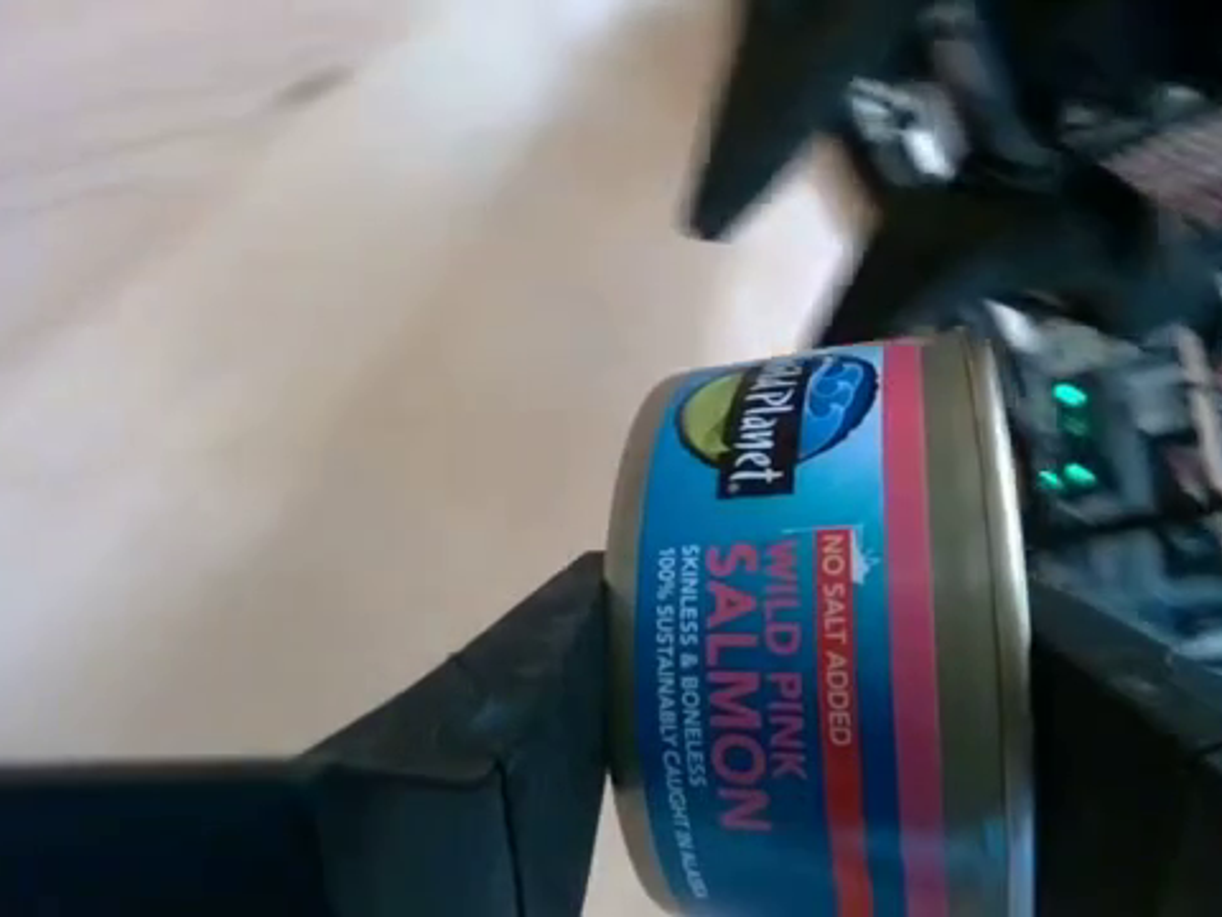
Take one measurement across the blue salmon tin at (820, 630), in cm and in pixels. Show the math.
Actual span ≈ 4.1 cm
Edges: (613, 636), (1026, 625)
Span in pixels = sqrt((1026 - 613)^2 + (636 - 625)^2) = 413 px
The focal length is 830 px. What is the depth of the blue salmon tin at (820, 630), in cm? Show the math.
Distance from the camera = focal length * actual span / span in pixels = 830 * 4.1 / 413 = 8.2 cm
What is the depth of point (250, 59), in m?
0.188
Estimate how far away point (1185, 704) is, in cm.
6.4
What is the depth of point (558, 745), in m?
0.075
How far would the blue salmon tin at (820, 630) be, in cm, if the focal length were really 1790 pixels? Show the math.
Distance from the camera = focal length * actual span / span in pixels = 1790 * 4.1 / 413 = 17.8 cm
